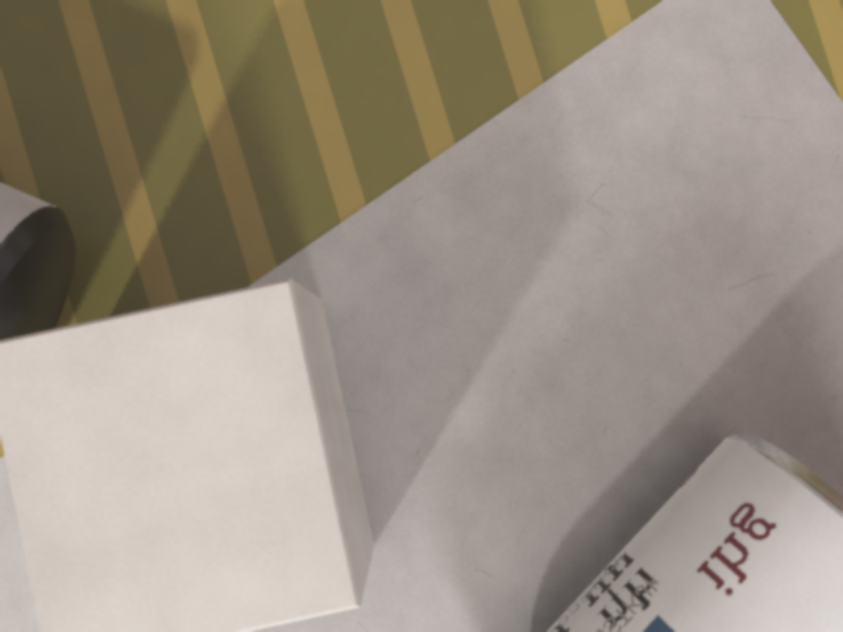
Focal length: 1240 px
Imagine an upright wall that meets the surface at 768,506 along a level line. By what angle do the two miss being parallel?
48 degrees
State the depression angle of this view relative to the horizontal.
88 degrees
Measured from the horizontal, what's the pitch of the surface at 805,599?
4 degrees
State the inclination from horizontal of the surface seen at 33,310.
90 degrees
